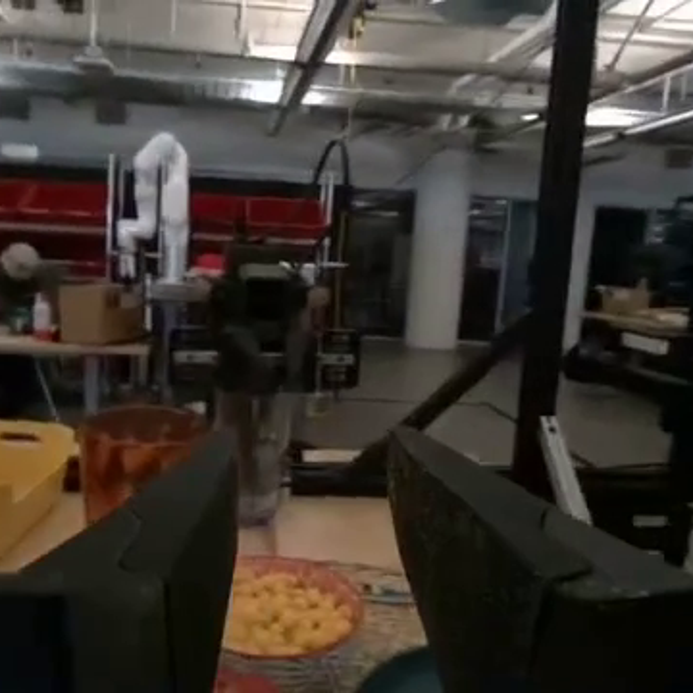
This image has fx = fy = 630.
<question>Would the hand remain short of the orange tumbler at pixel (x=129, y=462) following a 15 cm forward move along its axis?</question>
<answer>yes</answer>
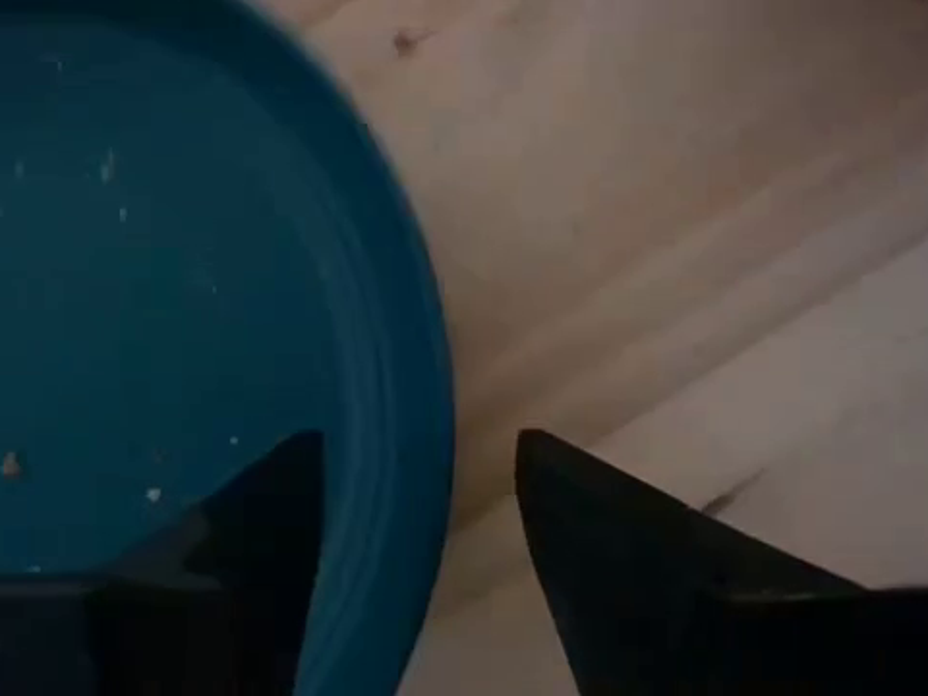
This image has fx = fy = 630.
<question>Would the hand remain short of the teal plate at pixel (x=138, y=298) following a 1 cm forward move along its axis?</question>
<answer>yes</answer>
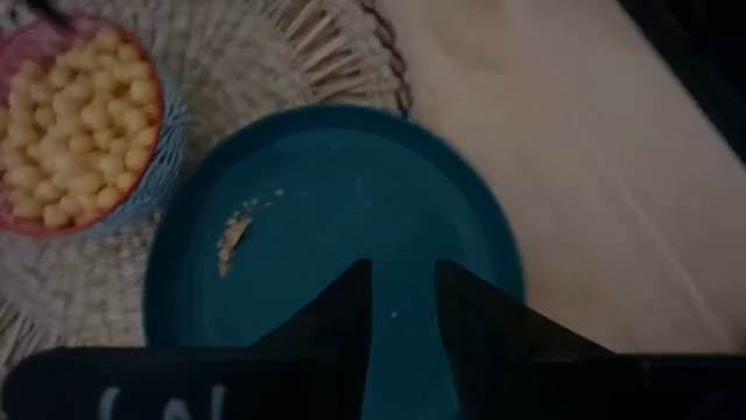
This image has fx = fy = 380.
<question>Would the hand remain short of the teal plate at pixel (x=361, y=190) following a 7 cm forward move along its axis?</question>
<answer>yes</answer>
